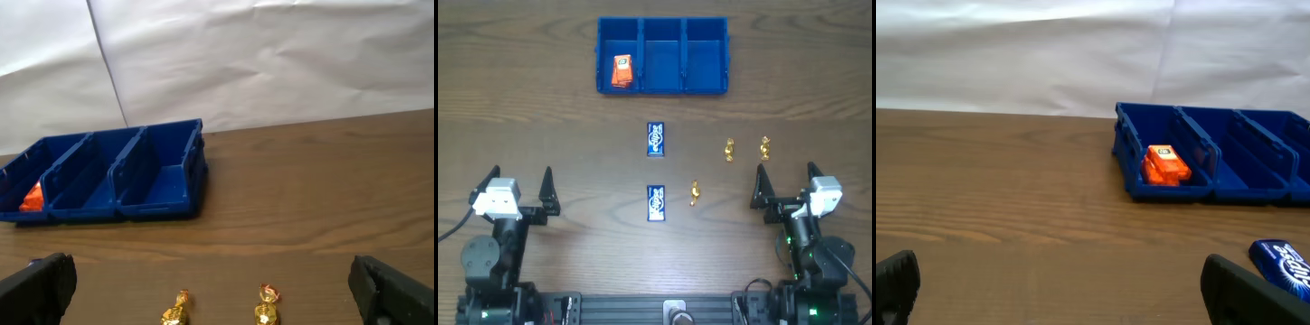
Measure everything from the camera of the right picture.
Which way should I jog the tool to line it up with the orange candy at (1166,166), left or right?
Right
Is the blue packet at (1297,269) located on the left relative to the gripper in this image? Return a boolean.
False
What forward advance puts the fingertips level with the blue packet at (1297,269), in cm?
14.4 centimetres
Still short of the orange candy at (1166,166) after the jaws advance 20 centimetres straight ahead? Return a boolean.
True
